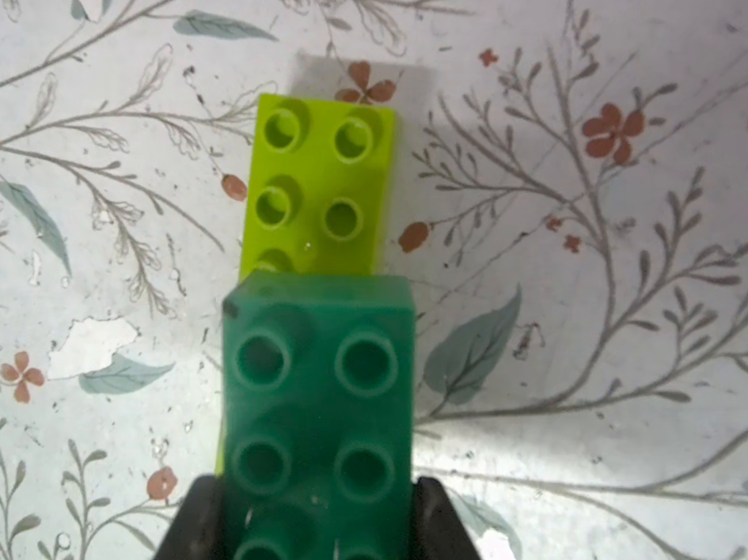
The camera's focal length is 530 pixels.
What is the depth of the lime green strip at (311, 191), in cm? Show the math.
Real size ≈ 3.2 cm
Edge pixels: (248, 185), (387, 200)
Size in pixels = sqrt((387 - 248)^2 + (200 - 185)^2) = 140 px
Depth = focal length * real size / size in pixels = 530 * 3.2 / 140 = 12.1 cm
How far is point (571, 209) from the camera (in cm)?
12.6
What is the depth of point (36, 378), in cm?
16.6
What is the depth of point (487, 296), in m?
0.131
